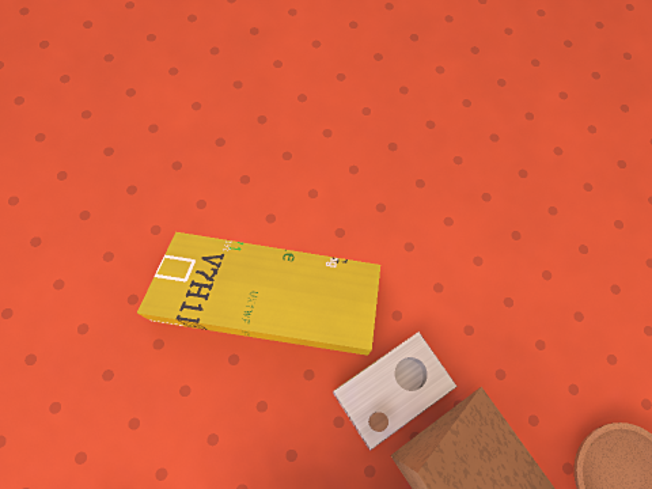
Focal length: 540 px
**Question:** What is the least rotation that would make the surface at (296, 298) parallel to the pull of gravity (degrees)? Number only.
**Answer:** 64

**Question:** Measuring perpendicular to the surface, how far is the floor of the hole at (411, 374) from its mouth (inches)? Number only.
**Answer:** 0.5

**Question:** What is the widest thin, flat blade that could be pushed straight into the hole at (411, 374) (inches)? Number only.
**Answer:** 0.8

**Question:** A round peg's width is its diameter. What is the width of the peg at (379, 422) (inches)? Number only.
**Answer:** 0.4

